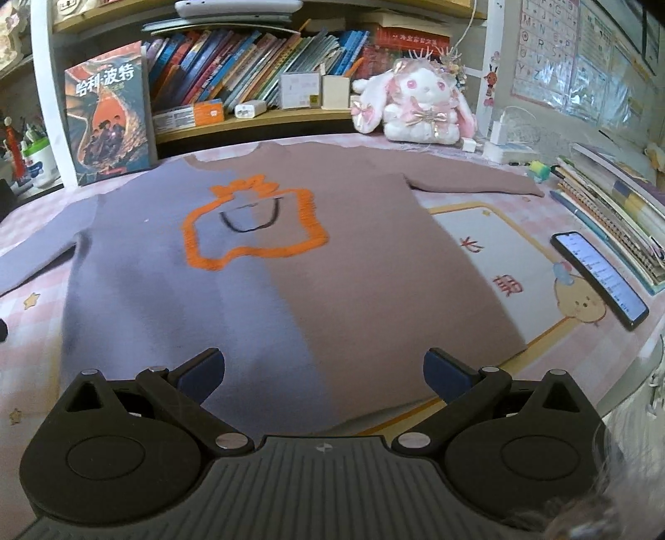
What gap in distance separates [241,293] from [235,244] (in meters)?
0.064

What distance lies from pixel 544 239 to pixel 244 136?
1.735 ft

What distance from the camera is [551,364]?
188mm

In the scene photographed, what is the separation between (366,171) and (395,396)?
1.008 ft

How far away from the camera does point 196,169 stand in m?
0.402

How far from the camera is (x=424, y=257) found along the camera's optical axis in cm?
26.5

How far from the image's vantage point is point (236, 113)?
0.522m

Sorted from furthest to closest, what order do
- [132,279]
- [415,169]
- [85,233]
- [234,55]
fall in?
[234,55] > [415,169] > [85,233] > [132,279]

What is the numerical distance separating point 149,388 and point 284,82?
24.10 inches

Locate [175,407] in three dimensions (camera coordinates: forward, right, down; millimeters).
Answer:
(65, -36, 32)

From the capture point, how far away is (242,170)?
40.3 centimetres

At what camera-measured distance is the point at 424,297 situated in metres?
0.230

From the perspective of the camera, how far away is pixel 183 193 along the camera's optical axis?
34.8cm

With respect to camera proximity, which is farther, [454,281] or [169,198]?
[169,198]

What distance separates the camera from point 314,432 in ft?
0.496

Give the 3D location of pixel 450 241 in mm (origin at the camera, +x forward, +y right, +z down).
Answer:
(284, 124, -36)

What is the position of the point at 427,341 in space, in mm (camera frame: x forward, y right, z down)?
(200, 71, 44)

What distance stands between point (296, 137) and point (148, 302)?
0.435 metres

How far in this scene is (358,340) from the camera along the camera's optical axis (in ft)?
0.662

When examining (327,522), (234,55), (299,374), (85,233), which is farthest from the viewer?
(234,55)

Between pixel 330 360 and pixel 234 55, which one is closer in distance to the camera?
pixel 330 360

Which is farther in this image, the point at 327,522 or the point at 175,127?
the point at 175,127

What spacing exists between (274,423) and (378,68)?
2.178 feet
